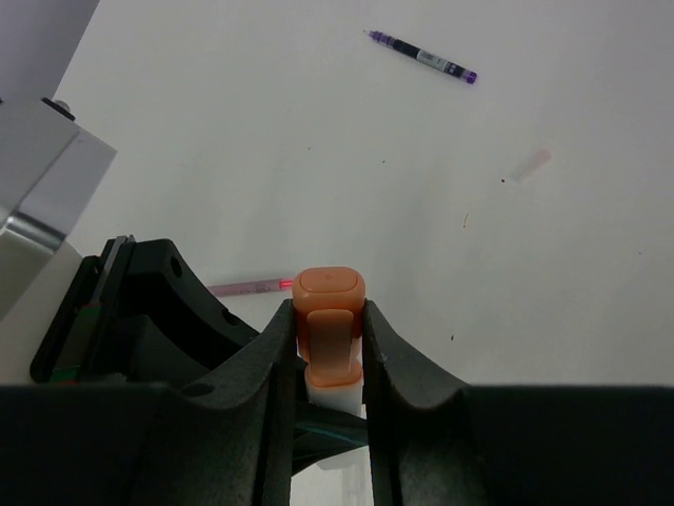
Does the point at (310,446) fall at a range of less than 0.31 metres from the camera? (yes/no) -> yes
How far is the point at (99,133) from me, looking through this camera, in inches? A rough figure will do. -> around 19 inches
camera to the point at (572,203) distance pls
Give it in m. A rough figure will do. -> around 0.33 metres
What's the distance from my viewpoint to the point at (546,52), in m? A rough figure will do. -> around 0.36 metres
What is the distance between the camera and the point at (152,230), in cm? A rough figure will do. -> around 43 centimetres
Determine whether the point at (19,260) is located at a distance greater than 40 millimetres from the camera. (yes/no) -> yes
